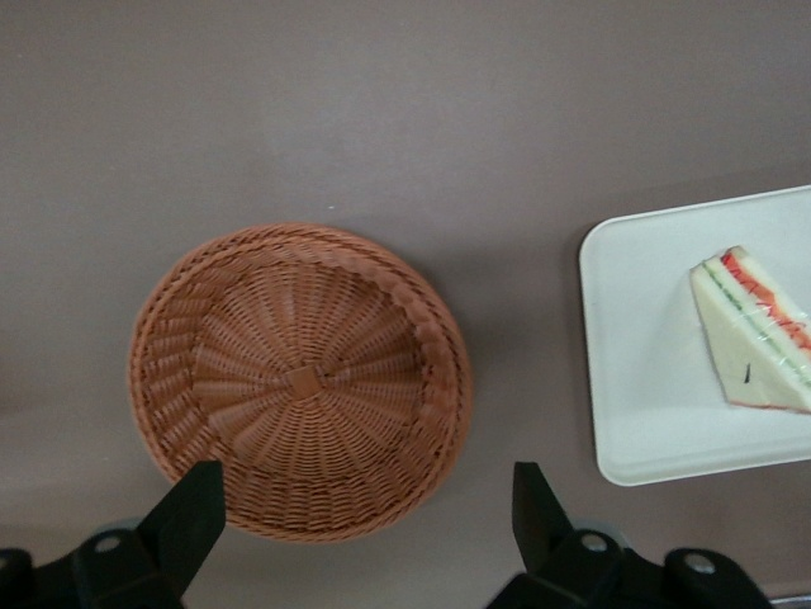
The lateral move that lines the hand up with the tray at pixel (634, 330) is 22.4cm right.
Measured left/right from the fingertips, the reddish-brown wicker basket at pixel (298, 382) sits 8.9cm left.
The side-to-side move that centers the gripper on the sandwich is 29.5cm right.
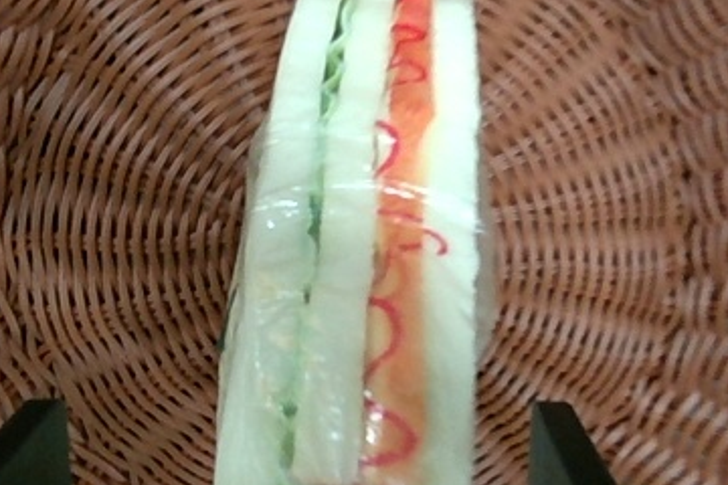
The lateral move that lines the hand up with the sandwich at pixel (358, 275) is 1.1cm right.
